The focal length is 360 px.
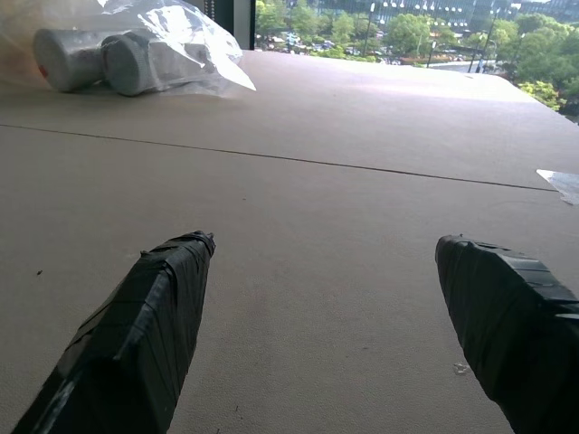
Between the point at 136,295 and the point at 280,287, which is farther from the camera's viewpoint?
the point at 280,287

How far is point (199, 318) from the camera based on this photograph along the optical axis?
96 mm

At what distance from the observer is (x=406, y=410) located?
110mm

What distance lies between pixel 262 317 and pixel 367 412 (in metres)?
0.050

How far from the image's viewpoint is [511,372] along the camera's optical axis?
67 millimetres

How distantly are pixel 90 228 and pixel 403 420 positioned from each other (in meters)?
0.158

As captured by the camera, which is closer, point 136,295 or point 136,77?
point 136,295

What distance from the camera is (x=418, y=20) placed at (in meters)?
1.028

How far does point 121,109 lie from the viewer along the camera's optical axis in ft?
1.053

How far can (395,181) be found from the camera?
241 mm

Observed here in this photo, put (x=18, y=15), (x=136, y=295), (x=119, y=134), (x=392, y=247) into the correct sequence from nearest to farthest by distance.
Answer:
(x=136, y=295) < (x=392, y=247) < (x=119, y=134) < (x=18, y=15)

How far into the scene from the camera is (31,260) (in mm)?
153

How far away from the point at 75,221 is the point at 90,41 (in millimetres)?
247

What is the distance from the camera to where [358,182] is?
0.235 meters

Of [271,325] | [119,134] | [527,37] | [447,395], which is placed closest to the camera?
[447,395]

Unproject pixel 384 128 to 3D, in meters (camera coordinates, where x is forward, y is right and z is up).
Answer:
(0.331, 0.094, 0.081)

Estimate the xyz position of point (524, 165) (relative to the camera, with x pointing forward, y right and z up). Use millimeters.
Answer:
(282, 193, 40)

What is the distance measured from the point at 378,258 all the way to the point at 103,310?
13.5 cm

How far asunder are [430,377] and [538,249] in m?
0.116

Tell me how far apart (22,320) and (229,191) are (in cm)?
11.8

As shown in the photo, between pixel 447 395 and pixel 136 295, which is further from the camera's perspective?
pixel 447 395

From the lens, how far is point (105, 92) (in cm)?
35.6

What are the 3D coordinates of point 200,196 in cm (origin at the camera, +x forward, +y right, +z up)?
(20.6, -4.8, 1.1)
